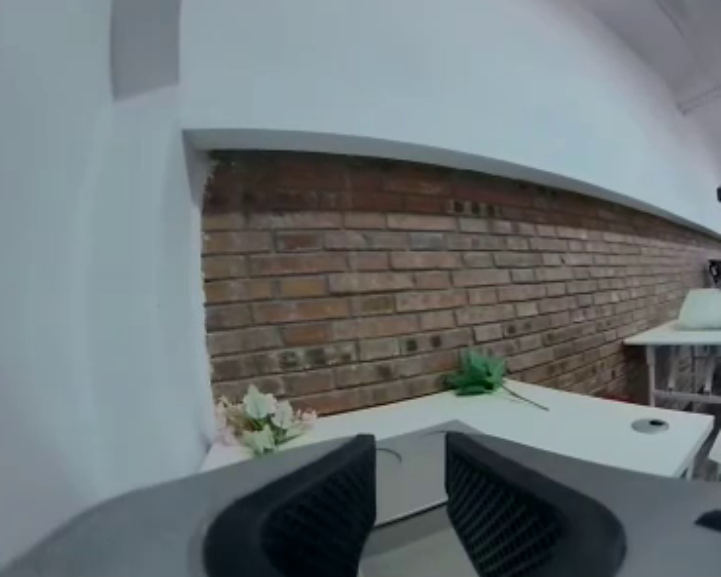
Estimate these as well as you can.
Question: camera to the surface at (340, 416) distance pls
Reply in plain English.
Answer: The depth of the surface at (340, 416) is 27.1in.

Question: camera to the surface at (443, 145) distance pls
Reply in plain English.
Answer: The depth of the surface at (443, 145) is 28.0in.

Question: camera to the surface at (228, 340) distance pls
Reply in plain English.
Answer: The depth of the surface at (228, 340) is 26.3in.

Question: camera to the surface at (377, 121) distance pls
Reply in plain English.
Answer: The depth of the surface at (377, 121) is 26.3in.

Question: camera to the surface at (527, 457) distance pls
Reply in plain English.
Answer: The depth of the surface at (527, 457) is 2.9in.

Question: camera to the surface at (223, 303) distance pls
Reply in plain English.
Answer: The depth of the surface at (223, 303) is 26.6in.

